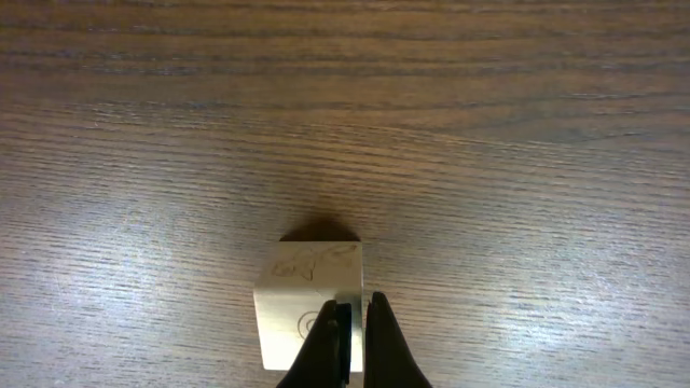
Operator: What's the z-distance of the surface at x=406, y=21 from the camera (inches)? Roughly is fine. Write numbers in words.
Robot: Four inches
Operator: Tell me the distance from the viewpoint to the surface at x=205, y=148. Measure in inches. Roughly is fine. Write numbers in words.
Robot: Five inches
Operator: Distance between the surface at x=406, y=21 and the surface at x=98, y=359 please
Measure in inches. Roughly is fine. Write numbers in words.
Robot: Seven inches
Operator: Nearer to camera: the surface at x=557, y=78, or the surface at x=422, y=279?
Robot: The surface at x=557, y=78
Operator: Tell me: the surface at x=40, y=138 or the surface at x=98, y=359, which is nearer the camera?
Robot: The surface at x=40, y=138
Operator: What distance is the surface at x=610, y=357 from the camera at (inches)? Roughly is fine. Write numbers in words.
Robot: Five inches
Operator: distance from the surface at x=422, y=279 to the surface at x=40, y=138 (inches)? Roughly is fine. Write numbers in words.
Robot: Six inches
